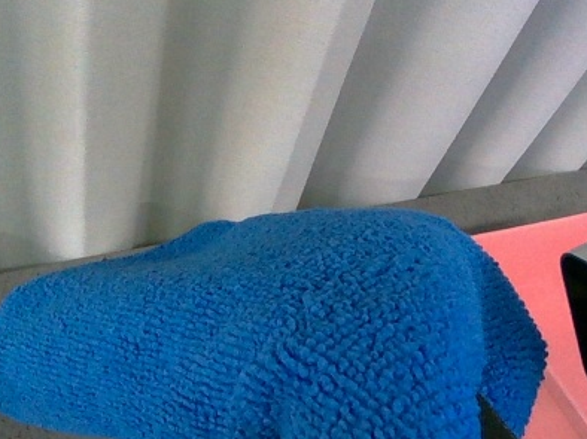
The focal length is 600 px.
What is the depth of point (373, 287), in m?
0.088
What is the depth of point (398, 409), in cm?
7.1
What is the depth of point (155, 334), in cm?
10.6
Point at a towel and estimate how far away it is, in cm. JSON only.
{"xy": [316, 347], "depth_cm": 8.1}
